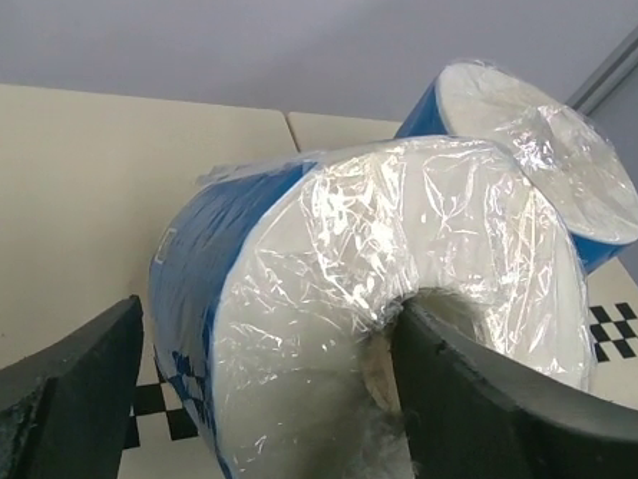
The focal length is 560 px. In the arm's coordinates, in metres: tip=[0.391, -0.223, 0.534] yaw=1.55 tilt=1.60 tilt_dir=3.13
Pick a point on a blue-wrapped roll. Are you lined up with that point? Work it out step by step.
Blue-wrapped roll: at (478, 102)
Going straight down, the gripper lands at: (264, 310)
Offset right in the image ≈ 0.093 m
Offset up in the image ≈ 0.124 m
Image right, in the arm's axes = (cos(yaw), sin(yaw)) = (cos(1.55), sin(1.55)) = (0.021, 1.000)
Image up, in the arm's axes = (-sin(yaw), cos(yaw)) = (-1.000, 0.021)
Move = offset right · image right + offset up · image up = 0.093 · (0.021, 1.000) + 0.124 · (-1.000, 0.021) = (-0.122, 0.096) m
Goal = tip + move = (0.391, -0.223) + (-0.122, 0.096) = (0.269, -0.127) m
Length of the move = √((-0.122)² + 0.096²) = 0.155 m
Lined up (within 0.02 m)? 0.155 ≥ 0.02, so no
